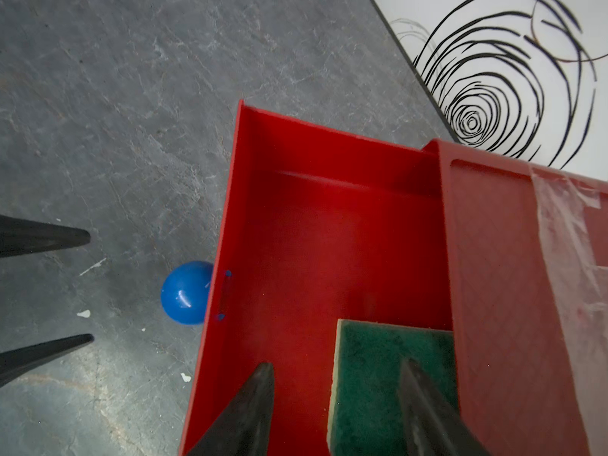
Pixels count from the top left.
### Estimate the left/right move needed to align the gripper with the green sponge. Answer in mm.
right: 21

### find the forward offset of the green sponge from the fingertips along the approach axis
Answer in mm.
52

